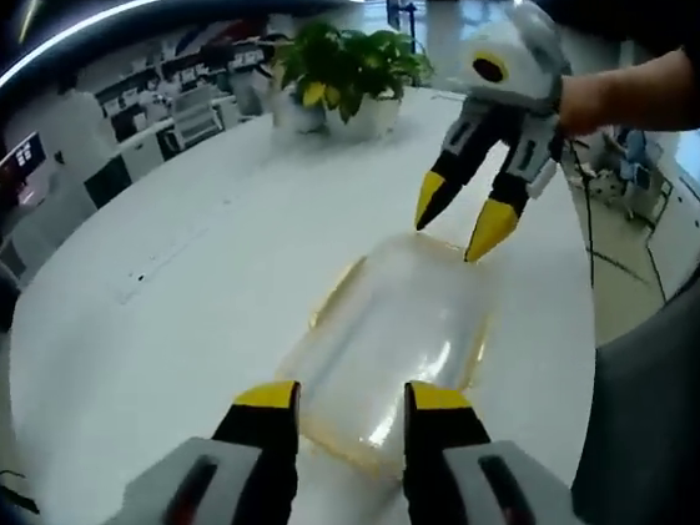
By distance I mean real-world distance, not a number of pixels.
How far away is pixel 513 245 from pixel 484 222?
0.208m

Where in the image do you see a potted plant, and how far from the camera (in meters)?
[351,76], 0.471 meters

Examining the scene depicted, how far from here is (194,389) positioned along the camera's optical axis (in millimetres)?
202

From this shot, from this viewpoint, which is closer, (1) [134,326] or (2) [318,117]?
(1) [134,326]

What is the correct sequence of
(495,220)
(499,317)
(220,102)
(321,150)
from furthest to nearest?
1. (220,102)
2. (321,150)
3. (499,317)
4. (495,220)

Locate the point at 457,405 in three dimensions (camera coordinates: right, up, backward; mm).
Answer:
(41, -55, -84)

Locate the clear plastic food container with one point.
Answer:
(394, 337)

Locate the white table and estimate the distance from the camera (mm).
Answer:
(181, 289), 296 mm

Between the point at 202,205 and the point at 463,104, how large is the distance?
471mm

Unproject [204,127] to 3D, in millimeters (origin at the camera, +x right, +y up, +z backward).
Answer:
(-1544, 1416, -2205)

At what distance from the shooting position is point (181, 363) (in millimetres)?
222

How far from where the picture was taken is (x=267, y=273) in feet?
1.006

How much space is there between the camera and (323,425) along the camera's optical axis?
0.594 feet

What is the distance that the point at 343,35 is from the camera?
1.414ft

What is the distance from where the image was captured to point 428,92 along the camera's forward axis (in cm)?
125.7

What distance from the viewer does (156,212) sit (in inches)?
18.26

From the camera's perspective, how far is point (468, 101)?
0.181 meters

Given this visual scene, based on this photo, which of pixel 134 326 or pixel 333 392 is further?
pixel 134 326

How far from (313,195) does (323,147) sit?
0.235 meters

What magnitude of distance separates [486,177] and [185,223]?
0.581m
